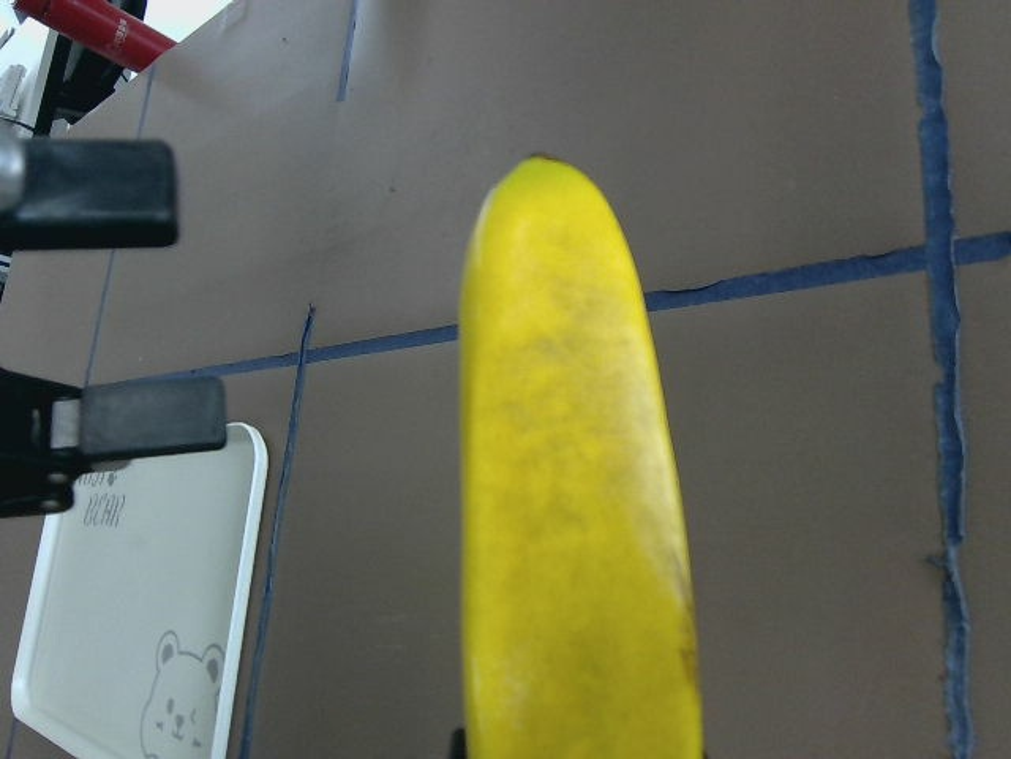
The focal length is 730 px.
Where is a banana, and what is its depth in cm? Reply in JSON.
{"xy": [580, 671], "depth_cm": 9.9}
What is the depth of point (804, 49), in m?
0.32
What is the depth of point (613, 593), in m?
0.10
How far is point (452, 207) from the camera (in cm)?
45.3
